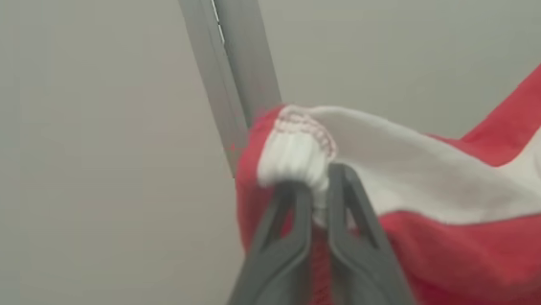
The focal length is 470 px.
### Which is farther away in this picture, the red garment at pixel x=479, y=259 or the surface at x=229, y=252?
The surface at x=229, y=252 lies farther out.

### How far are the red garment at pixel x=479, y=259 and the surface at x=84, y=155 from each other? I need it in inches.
The distance is about 12.3 inches.

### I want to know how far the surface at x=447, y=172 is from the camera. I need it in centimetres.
13.4 centimetres or so.

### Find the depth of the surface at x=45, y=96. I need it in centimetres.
The depth is 35.2 centimetres.

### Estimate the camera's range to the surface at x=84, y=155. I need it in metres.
0.371 metres, roughly.

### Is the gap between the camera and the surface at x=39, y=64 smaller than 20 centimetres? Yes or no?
No.

